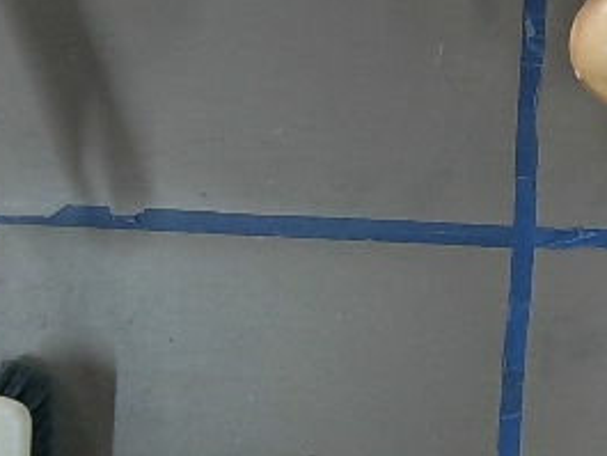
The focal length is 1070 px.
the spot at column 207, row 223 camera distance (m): 0.50
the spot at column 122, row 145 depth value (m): 0.50
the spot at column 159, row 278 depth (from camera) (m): 0.50
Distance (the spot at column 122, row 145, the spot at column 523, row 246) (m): 0.19
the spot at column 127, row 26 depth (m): 0.50
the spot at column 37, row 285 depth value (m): 0.51
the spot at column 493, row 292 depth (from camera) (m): 0.48
